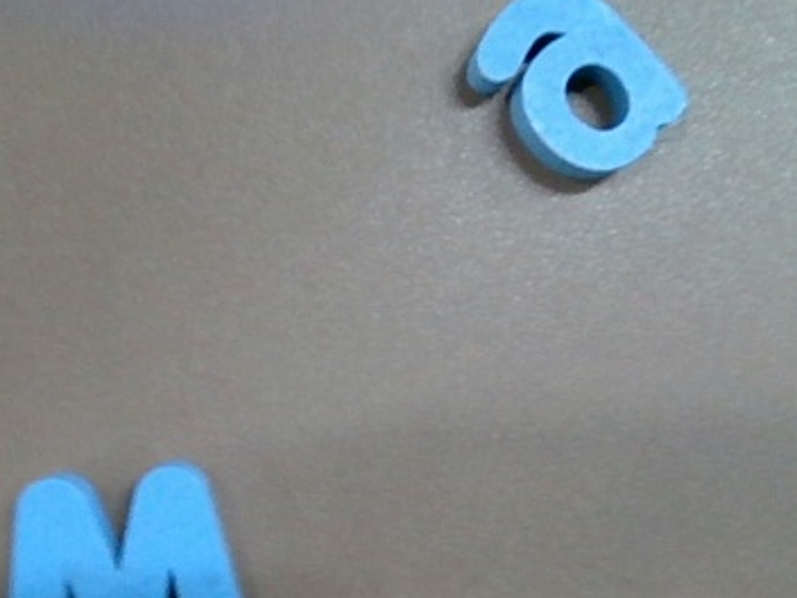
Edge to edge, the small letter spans 3.4 cm.
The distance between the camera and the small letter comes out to 14.9 cm.
